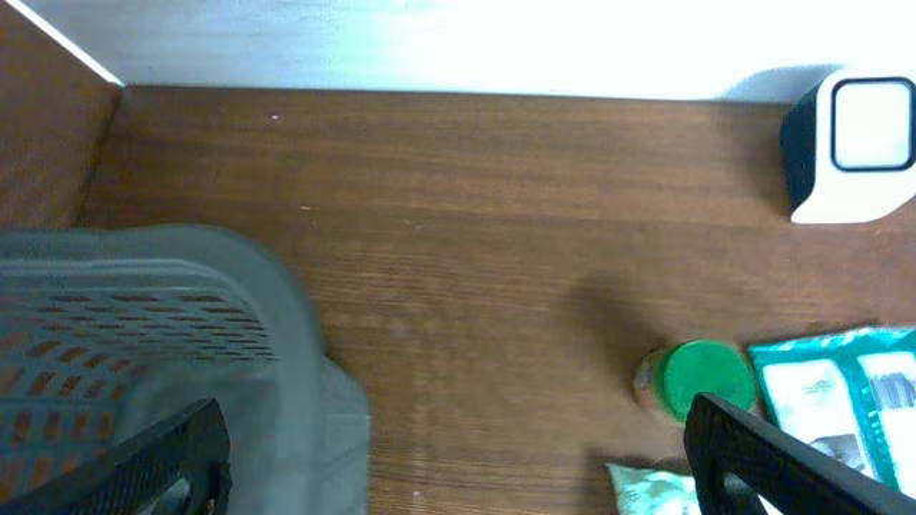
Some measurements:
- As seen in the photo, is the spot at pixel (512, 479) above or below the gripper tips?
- below
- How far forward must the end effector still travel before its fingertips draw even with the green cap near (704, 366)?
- ~21.2 cm
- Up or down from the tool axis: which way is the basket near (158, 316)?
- down
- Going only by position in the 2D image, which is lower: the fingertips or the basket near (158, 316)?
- the fingertips
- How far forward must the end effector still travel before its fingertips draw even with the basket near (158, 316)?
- ~16.0 cm
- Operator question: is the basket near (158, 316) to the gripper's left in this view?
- yes
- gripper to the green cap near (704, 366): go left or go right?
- right
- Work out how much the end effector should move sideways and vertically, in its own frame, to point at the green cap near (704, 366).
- right 18.9 cm, down 15.9 cm
